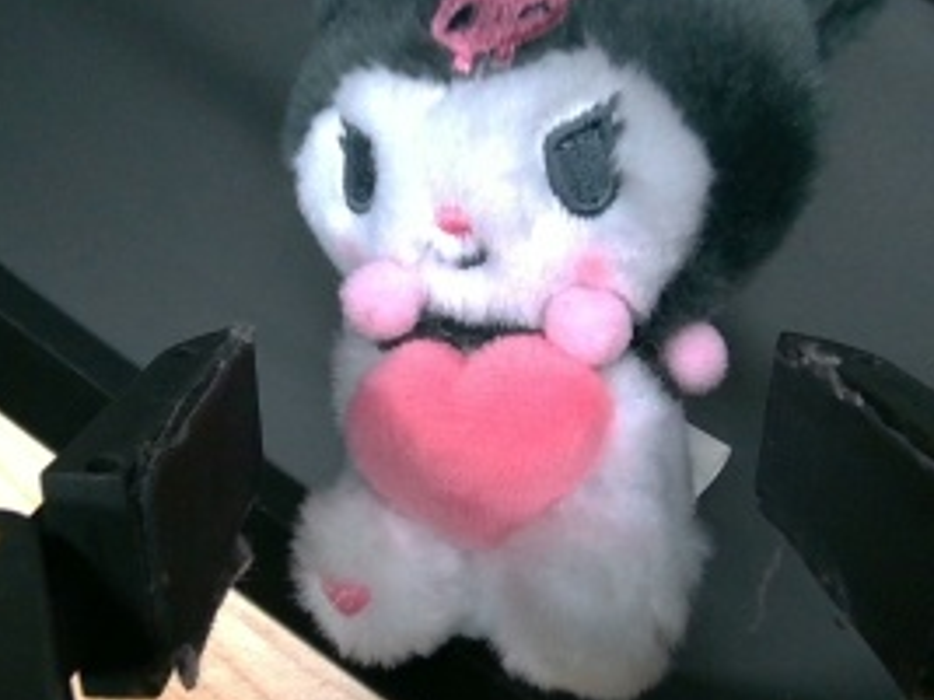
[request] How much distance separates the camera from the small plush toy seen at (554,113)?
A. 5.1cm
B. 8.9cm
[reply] B
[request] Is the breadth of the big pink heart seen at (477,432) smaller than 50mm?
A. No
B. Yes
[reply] B
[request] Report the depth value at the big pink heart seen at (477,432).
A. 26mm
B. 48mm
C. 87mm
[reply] C
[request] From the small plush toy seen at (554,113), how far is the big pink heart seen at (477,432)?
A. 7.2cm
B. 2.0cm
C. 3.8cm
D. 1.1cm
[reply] C
